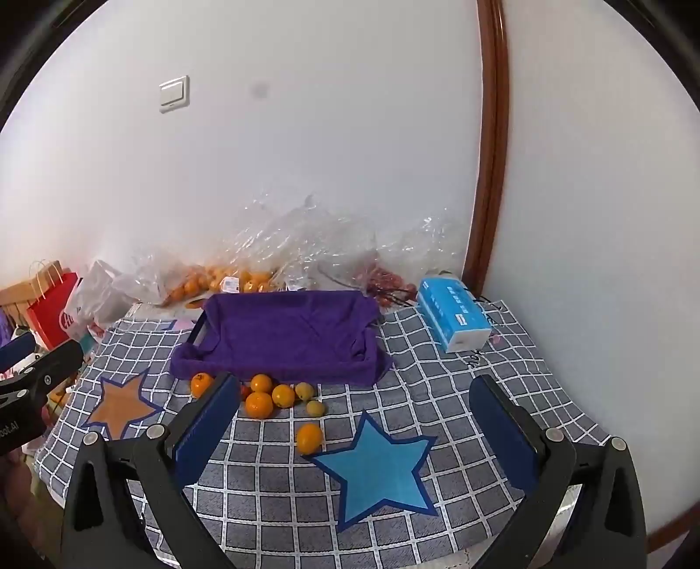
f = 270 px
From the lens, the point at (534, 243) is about 492 millimetres away.
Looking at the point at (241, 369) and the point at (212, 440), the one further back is the point at (241, 369).
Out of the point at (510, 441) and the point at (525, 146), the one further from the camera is the point at (525, 146).
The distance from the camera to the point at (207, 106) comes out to 438 millimetres.
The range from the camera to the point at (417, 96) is 494 millimetres.
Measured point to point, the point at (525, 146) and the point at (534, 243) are 229 millimetres apart.
